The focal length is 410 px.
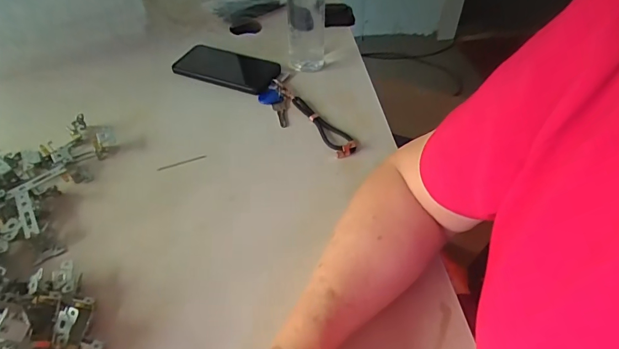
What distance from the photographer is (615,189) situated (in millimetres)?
207

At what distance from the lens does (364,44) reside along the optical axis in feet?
7.278

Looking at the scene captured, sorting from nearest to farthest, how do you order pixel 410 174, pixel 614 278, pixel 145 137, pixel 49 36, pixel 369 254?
pixel 614 278, pixel 369 254, pixel 410 174, pixel 145 137, pixel 49 36

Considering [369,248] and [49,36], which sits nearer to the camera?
[369,248]

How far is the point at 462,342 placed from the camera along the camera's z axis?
0.373m

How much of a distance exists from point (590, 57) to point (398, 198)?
0.205 meters

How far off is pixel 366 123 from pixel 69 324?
0.437 metres

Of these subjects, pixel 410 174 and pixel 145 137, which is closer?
pixel 410 174

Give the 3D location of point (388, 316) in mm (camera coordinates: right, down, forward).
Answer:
(73, 131, 375)

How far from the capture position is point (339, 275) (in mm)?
344

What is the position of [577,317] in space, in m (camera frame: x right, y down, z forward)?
(0.144, 0.076, 0.218)

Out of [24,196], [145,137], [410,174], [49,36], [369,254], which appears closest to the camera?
[369,254]

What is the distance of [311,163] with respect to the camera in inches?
20.64

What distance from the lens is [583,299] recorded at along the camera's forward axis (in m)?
0.218

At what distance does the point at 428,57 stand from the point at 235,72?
1796 millimetres

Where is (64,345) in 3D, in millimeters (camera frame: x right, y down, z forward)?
(-212, 148, 353)

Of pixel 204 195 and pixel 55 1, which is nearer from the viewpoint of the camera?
pixel 204 195

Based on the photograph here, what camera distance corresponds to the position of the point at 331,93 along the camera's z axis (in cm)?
62.7

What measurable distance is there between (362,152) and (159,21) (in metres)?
0.502

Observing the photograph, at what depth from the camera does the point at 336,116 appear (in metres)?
0.609

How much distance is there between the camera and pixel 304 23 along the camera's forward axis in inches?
28.51

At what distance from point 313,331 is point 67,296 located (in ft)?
0.777

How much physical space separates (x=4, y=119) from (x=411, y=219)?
59.9 centimetres
